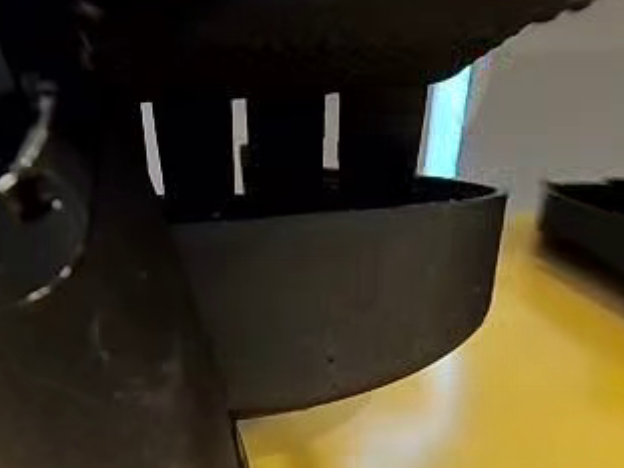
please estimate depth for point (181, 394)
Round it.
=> It's roughly 7 centimetres from the lens.
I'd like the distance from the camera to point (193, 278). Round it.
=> About 8 centimetres from the camera.
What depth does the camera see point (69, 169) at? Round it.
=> About 6 centimetres from the camera.
